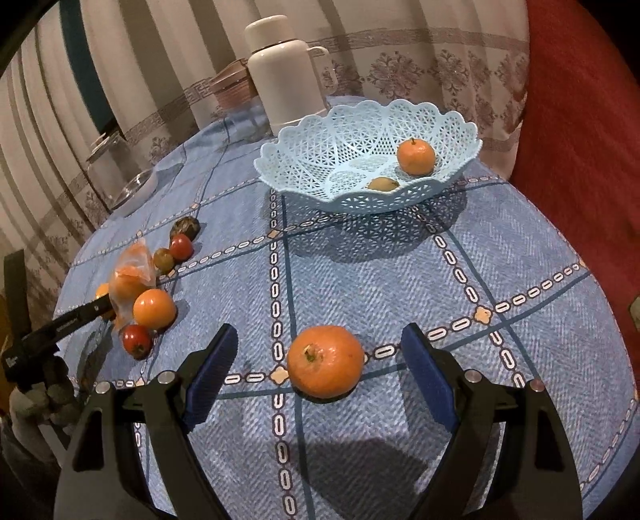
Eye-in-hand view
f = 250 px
Compare the depth of the blue lattice basket at 320,168 and pixel 209,377. Which is farther?
Answer:
I'd go with the blue lattice basket at 320,168.
How far into the scene is pixel 226,347, counting from the camera?
Answer:
Depth: 9.9 centimeters.
How much distance lies between the blue lattice basket at 320,168 and the small yellowish fruit at 383,184, point to point?
Answer:
I get 10.4 centimeters.
